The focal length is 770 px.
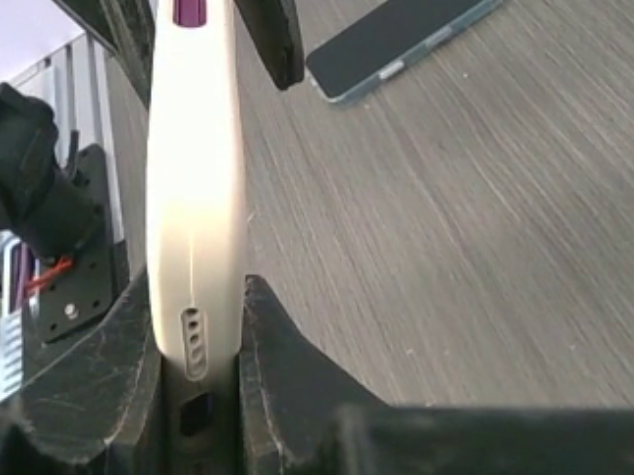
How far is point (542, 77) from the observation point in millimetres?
514

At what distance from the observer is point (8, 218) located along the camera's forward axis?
1.768ft

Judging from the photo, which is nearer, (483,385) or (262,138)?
(483,385)

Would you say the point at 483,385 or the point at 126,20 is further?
the point at 483,385

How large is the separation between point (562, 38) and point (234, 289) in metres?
0.484

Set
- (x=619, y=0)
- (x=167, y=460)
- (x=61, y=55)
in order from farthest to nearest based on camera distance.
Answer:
(x=61, y=55) > (x=619, y=0) > (x=167, y=460)

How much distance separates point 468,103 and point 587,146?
9.0cm

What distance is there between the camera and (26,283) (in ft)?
2.026

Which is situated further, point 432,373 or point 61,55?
point 61,55

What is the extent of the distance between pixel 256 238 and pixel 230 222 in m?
0.455

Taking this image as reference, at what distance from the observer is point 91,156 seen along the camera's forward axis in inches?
26.84

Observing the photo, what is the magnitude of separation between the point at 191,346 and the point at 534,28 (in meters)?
0.498

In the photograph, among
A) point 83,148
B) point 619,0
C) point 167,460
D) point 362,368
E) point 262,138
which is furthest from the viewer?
point 83,148

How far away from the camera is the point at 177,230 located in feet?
0.290

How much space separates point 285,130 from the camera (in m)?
0.594

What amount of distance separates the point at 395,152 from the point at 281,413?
1.517 ft

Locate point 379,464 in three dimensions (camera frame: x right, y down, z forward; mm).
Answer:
(3, 10, 35)

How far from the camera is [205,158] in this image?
0.300 ft

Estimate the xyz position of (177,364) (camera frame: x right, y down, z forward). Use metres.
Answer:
(-0.018, 0.016, 0.098)

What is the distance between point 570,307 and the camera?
0.419 metres

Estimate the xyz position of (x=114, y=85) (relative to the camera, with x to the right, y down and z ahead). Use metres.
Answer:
(-0.203, -0.153, 0.747)

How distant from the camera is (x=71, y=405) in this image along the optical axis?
7.9 centimetres

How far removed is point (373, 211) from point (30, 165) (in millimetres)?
245
